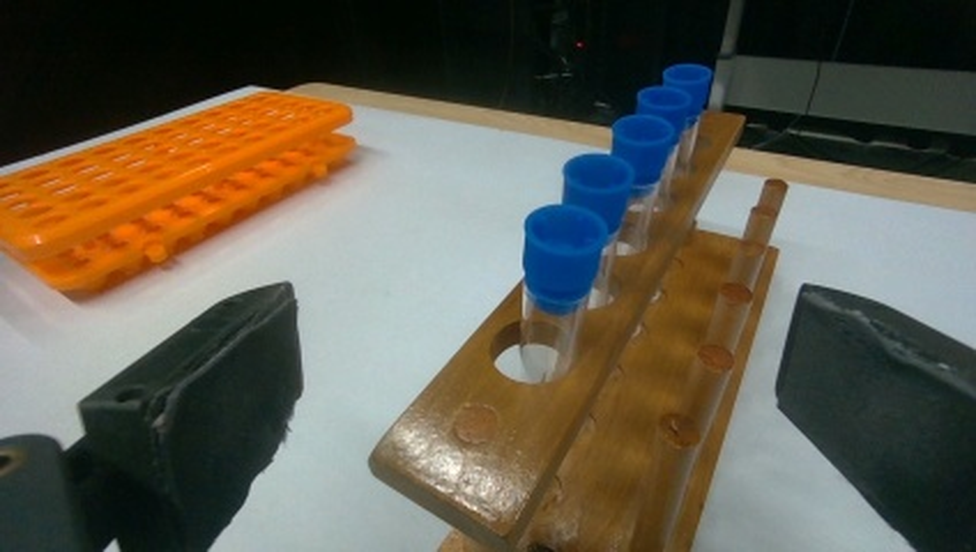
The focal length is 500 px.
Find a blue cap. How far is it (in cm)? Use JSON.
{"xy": [565, 226], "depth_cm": 9.9}
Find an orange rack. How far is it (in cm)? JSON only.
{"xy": [109, 208], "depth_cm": 29.4}
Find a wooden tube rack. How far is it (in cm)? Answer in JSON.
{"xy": [519, 456], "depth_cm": 10.4}
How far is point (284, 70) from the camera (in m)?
1.42
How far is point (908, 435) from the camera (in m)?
0.06
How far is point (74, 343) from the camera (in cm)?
27.0
